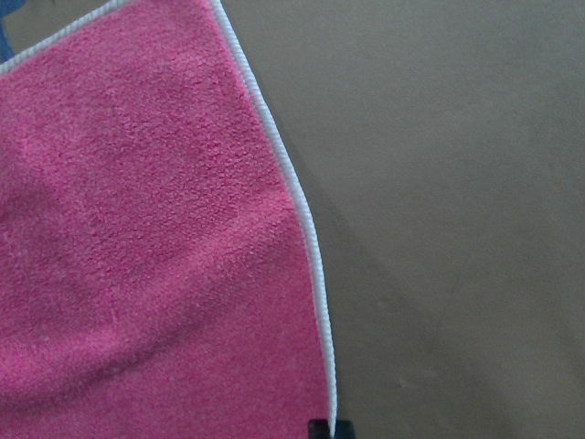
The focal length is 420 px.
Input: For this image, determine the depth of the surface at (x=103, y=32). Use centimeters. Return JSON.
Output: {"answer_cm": 22.1}
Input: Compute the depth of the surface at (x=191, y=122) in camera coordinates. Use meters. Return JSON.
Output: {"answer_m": 0.208}
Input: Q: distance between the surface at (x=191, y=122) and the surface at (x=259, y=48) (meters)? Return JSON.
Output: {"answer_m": 0.049}
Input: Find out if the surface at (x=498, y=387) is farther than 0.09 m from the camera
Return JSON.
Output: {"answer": true}
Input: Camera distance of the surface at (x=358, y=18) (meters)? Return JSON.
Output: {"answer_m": 0.198}
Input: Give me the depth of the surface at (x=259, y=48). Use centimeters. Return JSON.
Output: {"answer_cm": 20.6}
